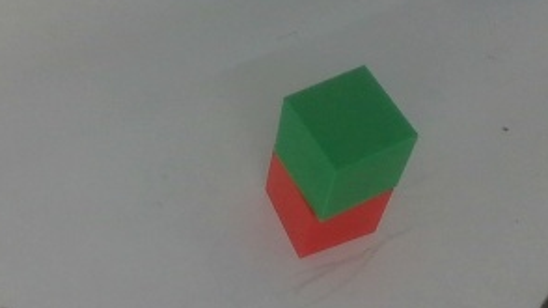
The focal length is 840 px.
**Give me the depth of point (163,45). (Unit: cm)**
57.7 cm, roughly.

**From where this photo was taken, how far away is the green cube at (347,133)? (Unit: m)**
About 0.407 m.

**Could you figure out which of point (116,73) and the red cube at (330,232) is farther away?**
Point (116,73) is deeper.

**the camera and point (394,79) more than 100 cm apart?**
nope

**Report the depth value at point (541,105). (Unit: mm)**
It's 566 mm away.

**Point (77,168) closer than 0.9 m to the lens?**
yep

